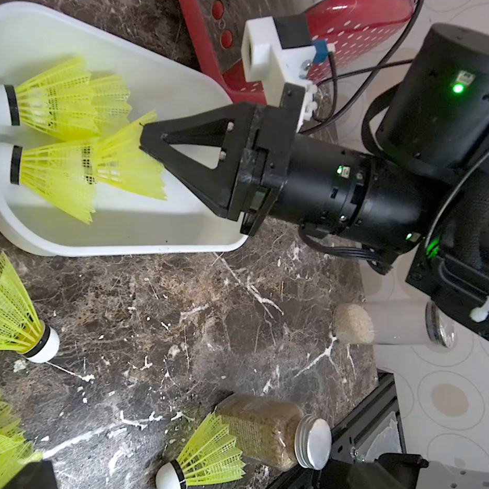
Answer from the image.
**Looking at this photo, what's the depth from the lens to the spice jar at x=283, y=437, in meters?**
0.324 meters or so.

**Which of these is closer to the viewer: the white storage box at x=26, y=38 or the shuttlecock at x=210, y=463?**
The white storage box is closer.

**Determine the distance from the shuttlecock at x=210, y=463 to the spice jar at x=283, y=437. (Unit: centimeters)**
7.2 centimeters or so.

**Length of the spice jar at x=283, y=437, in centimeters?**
Probably 12.0 centimeters.

